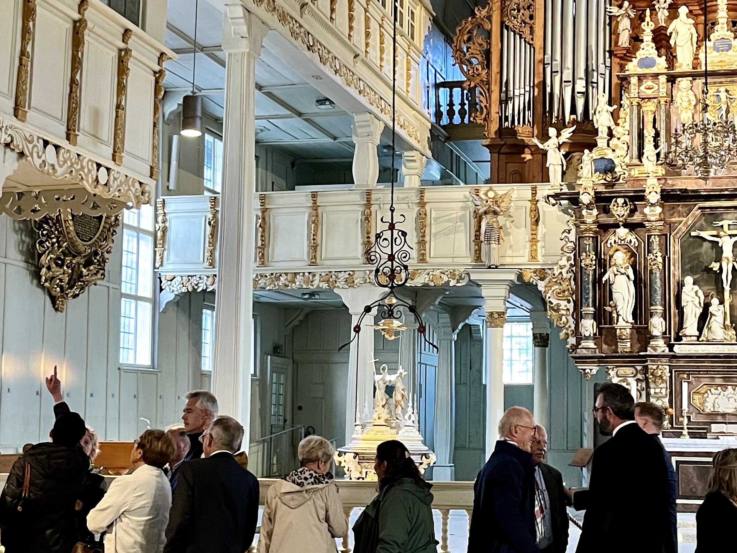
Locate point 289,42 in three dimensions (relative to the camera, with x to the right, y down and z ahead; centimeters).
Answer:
(-106, -317, 1658)

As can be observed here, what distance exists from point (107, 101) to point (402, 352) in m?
12.5

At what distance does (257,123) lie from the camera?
2239 centimetres

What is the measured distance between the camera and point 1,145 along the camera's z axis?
9.61 metres

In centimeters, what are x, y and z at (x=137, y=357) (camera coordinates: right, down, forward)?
(-349, 123, 1884)

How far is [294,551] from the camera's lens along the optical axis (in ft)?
19.6

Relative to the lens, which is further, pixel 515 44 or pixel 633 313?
pixel 515 44

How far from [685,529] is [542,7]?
401 inches

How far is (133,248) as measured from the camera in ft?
62.6

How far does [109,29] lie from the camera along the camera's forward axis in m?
11.2

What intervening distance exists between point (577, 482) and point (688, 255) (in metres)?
10.8

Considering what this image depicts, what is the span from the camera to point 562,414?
81.5 feet

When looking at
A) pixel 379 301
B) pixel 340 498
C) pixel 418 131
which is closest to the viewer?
pixel 340 498

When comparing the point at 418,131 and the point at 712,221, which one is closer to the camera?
the point at 712,221

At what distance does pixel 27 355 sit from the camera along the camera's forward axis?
15334 millimetres

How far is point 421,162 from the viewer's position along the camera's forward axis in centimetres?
2073

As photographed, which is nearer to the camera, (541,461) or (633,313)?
(541,461)

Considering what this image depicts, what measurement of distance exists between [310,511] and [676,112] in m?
10.8

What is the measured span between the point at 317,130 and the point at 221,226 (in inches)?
310

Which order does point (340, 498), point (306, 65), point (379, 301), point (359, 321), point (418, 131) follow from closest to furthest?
point (340, 498)
point (379, 301)
point (359, 321)
point (306, 65)
point (418, 131)

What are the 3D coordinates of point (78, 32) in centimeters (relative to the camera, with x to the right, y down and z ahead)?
(-250, -211, 1072)

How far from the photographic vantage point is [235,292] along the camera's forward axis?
1538cm

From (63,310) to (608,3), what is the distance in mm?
9597
